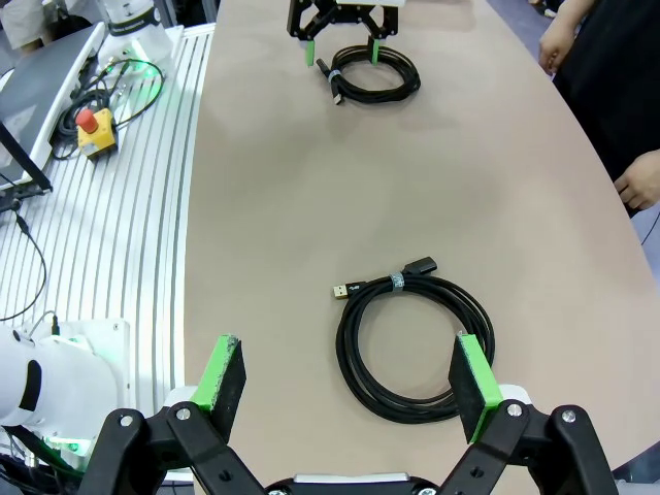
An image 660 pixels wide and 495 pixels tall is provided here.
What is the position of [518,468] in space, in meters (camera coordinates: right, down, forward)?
(0.185, 0.210, 0.296)

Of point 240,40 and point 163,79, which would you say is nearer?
point 240,40

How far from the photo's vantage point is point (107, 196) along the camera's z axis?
61.5 cm

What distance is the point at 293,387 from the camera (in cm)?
33.9

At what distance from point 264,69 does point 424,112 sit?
0.848 ft

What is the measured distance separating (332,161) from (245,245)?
15.0cm

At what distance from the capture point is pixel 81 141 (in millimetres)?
605

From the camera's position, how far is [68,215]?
1.971 ft

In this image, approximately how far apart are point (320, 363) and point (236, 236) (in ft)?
0.55

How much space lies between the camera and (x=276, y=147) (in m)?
0.46

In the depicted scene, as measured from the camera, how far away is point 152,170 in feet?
2.09

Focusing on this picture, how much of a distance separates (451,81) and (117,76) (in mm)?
758

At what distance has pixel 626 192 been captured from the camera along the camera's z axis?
0.55 metres

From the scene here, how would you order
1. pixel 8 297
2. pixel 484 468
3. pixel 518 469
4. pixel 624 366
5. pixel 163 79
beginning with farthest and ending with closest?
1. pixel 163 79
2. pixel 8 297
3. pixel 624 366
4. pixel 518 469
5. pixel 484 468

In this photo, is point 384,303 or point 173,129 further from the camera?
point 173,129

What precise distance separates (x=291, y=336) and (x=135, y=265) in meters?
0.35

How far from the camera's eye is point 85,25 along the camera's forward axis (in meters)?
1.36

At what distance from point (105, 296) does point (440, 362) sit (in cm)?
50.9

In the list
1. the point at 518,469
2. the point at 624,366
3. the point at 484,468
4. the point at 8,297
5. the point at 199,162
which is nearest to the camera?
the point at 484,468

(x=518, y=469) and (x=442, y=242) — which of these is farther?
(x=442, y=242)

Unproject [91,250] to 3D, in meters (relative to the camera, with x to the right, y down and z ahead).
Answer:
(-0.424, -0.011, 0.566)

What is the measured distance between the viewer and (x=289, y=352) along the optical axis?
1.159 feet

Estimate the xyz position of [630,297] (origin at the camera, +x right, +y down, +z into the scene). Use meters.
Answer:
(0.382, 0.052, 0.366)
